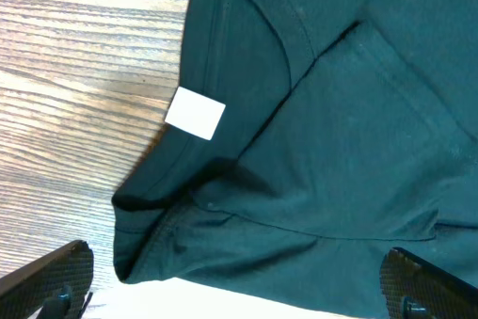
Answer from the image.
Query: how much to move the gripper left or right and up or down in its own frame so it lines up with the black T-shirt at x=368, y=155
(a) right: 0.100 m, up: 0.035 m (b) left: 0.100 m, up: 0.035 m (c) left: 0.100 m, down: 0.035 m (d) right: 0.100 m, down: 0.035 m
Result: d
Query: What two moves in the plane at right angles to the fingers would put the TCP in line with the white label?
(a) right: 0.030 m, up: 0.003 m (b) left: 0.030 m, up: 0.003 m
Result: b
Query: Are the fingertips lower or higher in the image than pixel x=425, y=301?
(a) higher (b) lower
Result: a
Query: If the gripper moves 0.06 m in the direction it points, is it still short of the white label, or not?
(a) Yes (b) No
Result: a
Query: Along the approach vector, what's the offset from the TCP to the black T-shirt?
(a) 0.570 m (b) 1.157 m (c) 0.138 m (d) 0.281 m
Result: c
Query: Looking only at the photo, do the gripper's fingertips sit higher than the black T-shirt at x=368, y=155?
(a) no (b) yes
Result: a
